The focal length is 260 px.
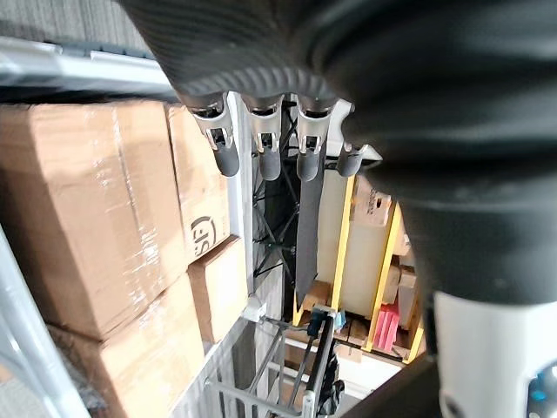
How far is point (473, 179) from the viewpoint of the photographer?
0.047 metres

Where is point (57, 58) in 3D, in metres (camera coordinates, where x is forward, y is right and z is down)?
(0.229, -0.203, -0.139)

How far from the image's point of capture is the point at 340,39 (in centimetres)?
5.2

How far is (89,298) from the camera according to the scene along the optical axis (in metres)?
0.293

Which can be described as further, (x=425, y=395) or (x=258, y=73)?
(x=425, y=395)

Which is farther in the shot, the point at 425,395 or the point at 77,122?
the point at 77,122

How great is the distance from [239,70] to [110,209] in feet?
0.965

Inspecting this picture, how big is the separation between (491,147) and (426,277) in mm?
31

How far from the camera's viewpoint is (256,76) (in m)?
0.076

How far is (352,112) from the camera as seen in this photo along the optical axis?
0.208 feet

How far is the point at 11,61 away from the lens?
0.202m

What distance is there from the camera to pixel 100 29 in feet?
2.350

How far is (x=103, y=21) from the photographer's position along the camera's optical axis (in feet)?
2.363

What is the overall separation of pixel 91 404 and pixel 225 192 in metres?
0.403

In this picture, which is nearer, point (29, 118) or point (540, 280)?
point (540, 280)

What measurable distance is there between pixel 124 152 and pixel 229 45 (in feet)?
0.963

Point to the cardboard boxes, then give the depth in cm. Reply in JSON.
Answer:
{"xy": [86, 210], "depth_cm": 27.3}

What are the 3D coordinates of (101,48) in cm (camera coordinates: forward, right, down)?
(27.0, -19.2, -17.3)
